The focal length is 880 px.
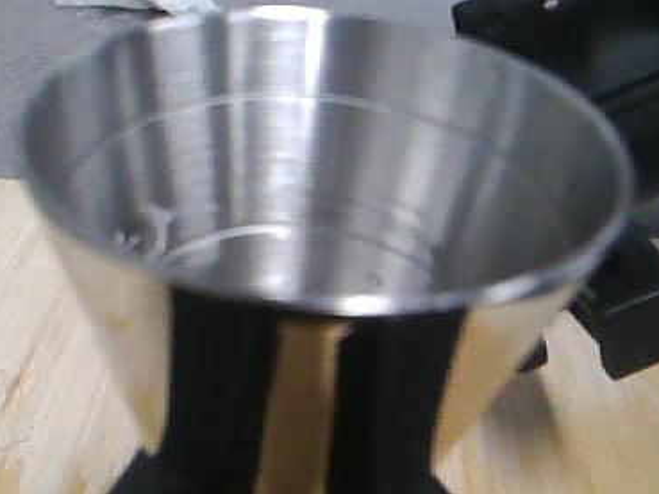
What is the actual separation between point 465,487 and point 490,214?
5.62 inches

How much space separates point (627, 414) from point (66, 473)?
0.144 metres

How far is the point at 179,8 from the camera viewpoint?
1.625 feet

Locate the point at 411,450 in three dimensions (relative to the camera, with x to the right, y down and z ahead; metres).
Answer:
(0.006, 0.015, 0.066)

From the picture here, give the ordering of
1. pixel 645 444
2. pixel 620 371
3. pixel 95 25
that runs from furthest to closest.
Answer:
pixel 95 25 > pixel 645 444 > pixel 620 371

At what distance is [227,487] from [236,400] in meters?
0.012

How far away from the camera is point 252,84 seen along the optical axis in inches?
3.46

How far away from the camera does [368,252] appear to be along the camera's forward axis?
9.3 centimetres

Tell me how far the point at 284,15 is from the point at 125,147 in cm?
2.1

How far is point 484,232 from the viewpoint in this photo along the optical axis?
0.280ft

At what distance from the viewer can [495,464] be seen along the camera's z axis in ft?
0.723

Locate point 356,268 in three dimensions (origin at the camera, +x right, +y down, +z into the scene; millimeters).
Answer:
(3, 2, 95)

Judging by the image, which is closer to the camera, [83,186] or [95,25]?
[83,186]

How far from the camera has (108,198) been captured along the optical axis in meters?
0.080

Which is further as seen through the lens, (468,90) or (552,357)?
(552,357)

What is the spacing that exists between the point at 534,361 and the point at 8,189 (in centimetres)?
18.6

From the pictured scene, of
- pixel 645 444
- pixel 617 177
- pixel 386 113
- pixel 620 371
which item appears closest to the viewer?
pixel 617 177

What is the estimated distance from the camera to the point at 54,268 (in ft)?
0.880

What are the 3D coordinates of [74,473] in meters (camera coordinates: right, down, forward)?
(-0.060, 0.053, 0.205)

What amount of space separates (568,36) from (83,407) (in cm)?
15.3

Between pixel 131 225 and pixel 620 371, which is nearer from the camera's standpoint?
pixel 131 225

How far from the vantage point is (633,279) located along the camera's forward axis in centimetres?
19.1

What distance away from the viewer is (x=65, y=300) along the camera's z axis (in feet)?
0.839
